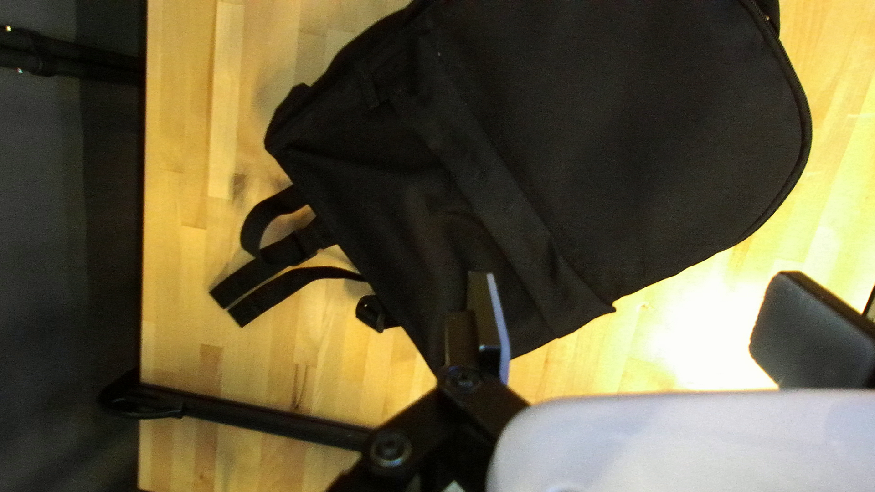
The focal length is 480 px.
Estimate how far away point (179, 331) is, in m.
0.569
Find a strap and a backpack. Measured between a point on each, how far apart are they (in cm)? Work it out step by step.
Strap: at (287, 284), depth ≈ 51.6 cm
Backpack: at (554, 144), depth ≈ 37.8 cm
Offset in the image plane ≈ 27.9 cm
Depth offset = 51.6 - 37.8 = 13.8 cm
Distance = √(offset in the image plane² + depth offset²) = √(27.9² + 13.8²) = 31.1 cm
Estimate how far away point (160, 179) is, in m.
0.527
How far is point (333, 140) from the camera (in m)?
0.406
